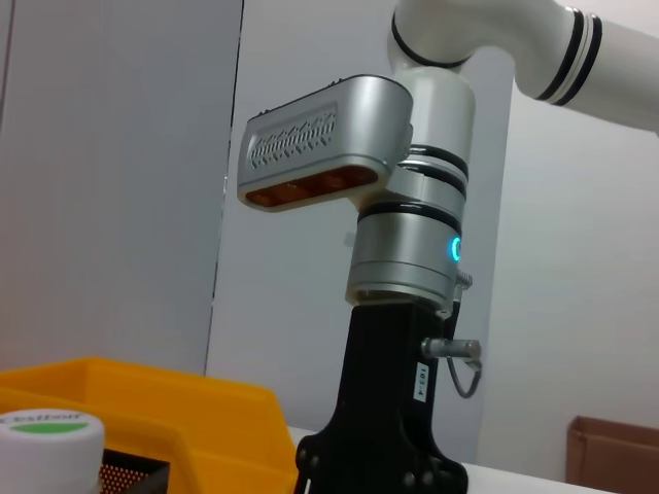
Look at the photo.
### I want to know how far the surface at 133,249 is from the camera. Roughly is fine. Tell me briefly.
Depth: 733mm.

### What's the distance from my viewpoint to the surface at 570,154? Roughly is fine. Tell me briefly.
It's 2488mm away.

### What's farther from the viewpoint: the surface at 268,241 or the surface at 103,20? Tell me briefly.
It's the surface at 268,241.

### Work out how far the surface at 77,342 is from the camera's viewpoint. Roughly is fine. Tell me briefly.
It's roughly 652mm from the lens.

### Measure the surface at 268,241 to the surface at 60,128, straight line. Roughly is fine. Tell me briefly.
About 377mm.

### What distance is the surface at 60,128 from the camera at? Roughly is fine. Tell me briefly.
About 606mm.

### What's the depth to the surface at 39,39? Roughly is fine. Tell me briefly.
I'd say 574mm.

